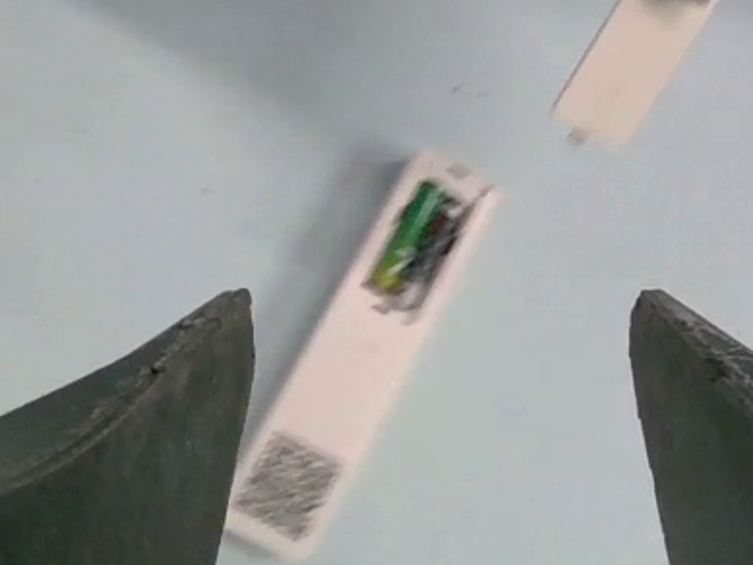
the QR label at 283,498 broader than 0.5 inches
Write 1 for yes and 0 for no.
1
